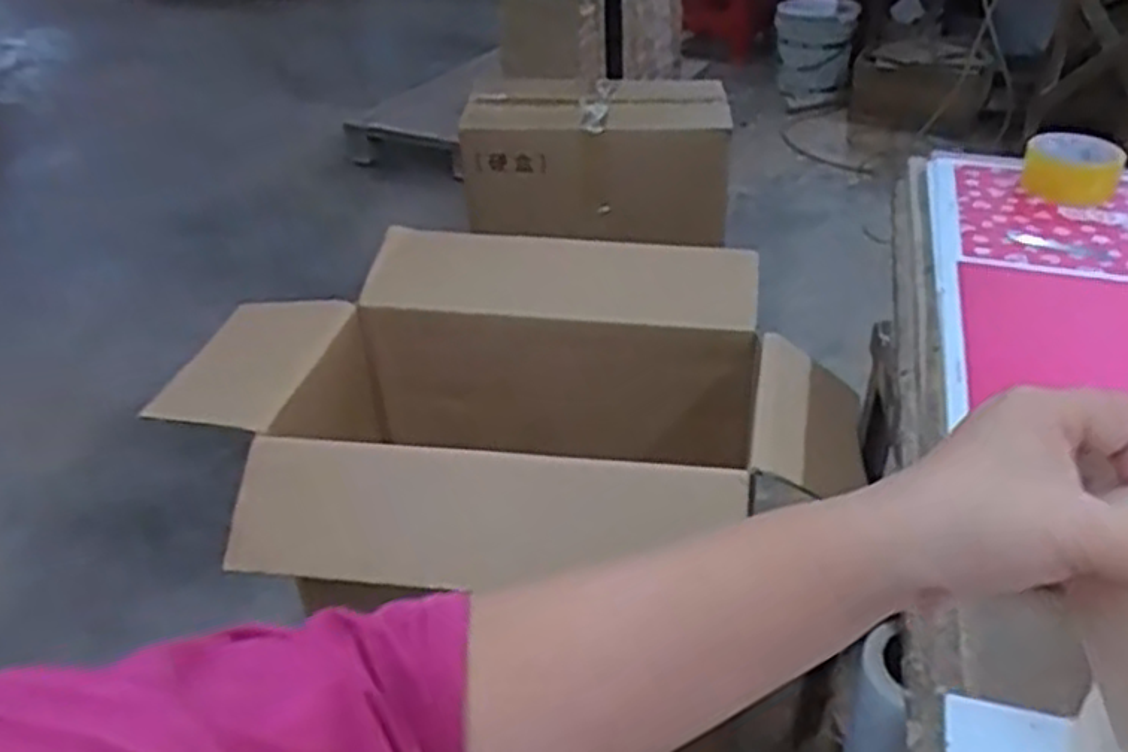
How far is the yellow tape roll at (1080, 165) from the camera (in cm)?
109.3
